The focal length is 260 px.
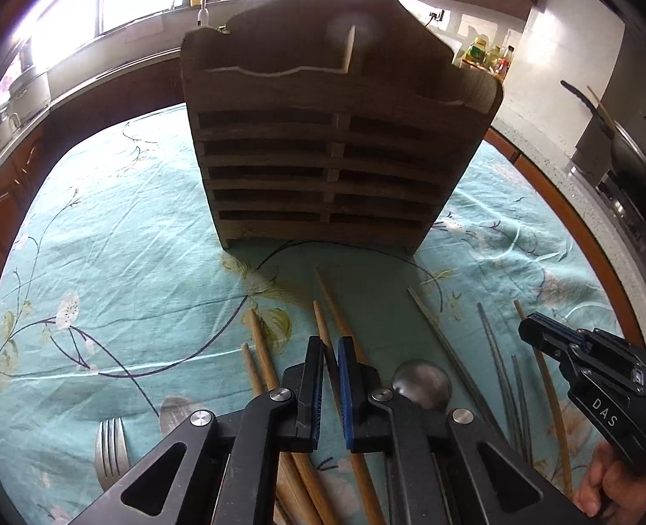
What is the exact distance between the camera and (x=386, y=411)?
0.230 ft

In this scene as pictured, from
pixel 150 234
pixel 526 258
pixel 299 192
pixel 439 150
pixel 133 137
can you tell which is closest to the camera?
pixel 439 150

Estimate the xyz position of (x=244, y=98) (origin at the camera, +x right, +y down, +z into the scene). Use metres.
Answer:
(-0.035, -0.073, 0.099)

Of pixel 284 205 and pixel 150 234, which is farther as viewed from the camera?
pixel 150 234

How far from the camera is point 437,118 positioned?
109 mm

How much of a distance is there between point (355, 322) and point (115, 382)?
0.518 ft

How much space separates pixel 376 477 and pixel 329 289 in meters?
0.119

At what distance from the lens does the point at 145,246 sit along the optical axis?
0.171m

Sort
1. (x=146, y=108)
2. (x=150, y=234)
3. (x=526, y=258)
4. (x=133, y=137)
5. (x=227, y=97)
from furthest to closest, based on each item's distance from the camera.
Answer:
(x=146, y=108) > (x=133, y=137) > (x=526, y=258) > (x=150, y=234) > (x=227, y=97)

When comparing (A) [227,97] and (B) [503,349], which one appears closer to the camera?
(A) [227,97]

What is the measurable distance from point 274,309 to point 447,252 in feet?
0.503

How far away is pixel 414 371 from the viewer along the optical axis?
0.476ft

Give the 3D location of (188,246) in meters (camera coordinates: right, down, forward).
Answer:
(-0.097, -0.013, 0.176)

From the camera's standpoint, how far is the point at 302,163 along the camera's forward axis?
13.2cm

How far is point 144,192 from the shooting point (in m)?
0.206

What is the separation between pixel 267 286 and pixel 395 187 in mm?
98

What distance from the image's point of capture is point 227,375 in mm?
130

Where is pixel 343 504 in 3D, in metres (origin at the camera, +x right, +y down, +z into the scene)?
(0.009, 0.125, 0.095)

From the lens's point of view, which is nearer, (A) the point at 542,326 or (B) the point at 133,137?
(A) the point at 542,326

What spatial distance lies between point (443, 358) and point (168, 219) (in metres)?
0.232

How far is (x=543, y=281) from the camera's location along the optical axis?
21.3cm

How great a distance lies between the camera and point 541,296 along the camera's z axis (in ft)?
0.661

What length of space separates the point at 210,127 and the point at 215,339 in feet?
0.375
